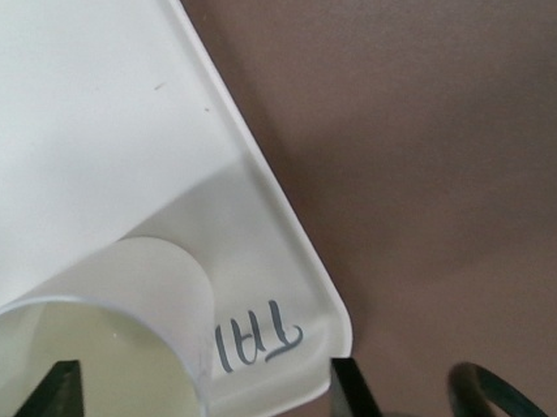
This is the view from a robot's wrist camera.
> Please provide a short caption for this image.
A white cup rests on a white tray above a brown surface.
> am i right that the surface at (x=37, y=288) is further from camera than the surface at (x=226, y=158)
Write 1 for yes and 0 for no.
0
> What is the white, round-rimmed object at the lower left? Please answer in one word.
Cup
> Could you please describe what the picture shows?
The picture shows a close view of a white cup on a white tray with grey lettering near its corner, set against a plain brown surface, with dark parts visible along the bottom edge.
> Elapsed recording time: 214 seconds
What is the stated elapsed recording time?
214 seconds
